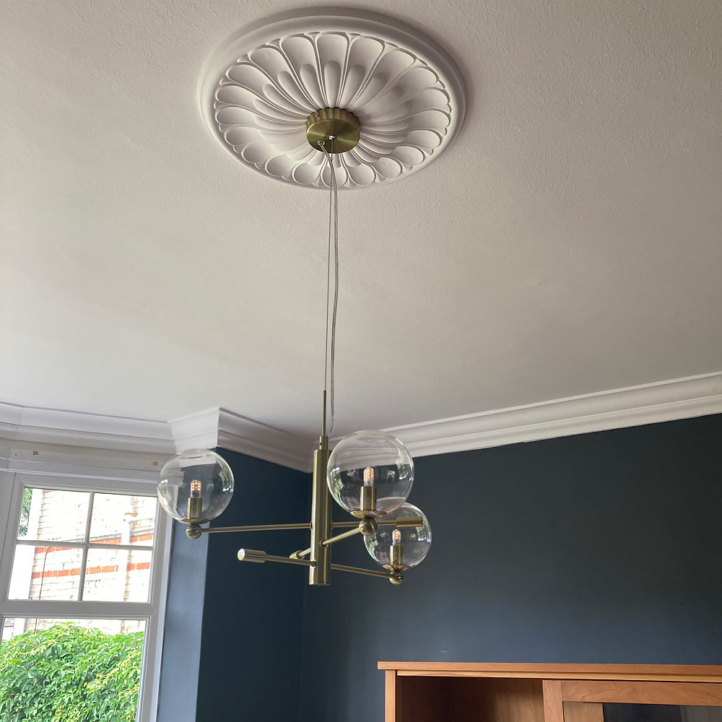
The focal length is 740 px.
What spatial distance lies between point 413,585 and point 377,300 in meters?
1.72

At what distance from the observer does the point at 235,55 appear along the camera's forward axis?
4.59ft

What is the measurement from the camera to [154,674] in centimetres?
339

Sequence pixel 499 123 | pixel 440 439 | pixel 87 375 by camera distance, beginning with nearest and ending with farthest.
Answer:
pixel 499 123
pixel 87 375
pixel 440 439

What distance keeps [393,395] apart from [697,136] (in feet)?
6.01

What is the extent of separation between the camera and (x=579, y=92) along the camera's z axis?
150 centimetres

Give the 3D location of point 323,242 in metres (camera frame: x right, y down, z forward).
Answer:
(-0.10, -0.33, 2.04)

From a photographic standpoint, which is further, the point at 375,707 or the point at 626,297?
the point at 375,707

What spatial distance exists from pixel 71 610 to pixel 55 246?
198 cm

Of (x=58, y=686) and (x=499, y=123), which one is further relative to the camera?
(x=58, y=686)

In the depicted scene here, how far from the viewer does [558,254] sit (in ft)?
6.88

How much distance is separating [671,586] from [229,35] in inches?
103

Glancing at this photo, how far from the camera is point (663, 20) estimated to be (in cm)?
133

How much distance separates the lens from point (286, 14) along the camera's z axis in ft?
4.39

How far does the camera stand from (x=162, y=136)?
164 cm

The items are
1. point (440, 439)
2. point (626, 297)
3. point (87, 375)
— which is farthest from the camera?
point (440, 439)

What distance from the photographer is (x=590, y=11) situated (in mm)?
1323

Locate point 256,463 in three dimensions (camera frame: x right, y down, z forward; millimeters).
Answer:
(-529, 518, 3748)

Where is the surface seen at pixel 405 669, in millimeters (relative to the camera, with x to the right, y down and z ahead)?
(169, 1173, 2811)

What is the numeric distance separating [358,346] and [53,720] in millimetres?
2150

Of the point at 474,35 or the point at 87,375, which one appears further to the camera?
the point at 87,375

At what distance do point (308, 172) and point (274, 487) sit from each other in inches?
93.6

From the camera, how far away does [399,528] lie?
181cm
